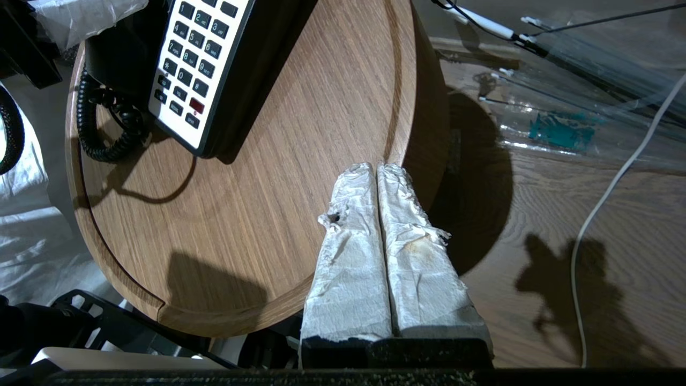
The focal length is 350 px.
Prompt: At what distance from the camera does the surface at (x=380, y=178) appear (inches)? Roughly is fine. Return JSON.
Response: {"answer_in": 5}

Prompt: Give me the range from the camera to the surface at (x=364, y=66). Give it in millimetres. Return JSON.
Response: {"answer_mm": 252}

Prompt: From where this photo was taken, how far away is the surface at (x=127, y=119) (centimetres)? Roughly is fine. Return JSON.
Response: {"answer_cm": 32}

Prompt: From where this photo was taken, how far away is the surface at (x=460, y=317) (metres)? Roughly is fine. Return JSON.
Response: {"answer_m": 0.07}

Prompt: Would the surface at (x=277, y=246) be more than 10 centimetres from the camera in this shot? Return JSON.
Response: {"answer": true}

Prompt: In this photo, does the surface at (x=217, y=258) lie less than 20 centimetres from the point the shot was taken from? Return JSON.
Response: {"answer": false}

